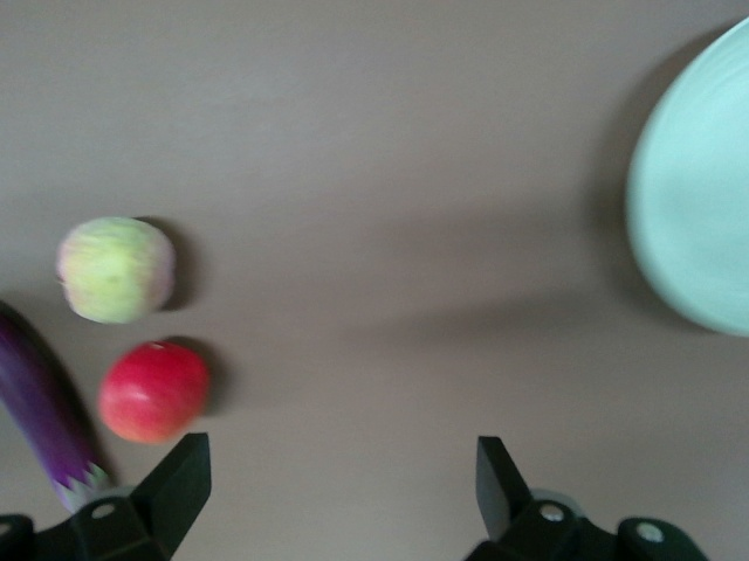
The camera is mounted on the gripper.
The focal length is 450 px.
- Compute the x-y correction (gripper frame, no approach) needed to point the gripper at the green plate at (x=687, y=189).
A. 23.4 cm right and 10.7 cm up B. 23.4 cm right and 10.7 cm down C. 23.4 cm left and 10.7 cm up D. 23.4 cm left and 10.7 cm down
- A
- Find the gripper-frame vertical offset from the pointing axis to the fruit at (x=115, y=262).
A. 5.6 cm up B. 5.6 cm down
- A
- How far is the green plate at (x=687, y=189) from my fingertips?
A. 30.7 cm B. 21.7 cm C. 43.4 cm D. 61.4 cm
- A
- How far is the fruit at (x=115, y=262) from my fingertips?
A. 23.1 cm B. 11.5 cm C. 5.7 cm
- A
